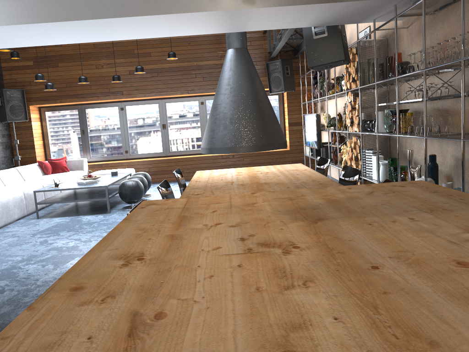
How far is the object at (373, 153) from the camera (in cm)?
529.5
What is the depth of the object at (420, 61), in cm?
367.7
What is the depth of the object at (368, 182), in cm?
534.1
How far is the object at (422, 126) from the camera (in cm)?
371.4
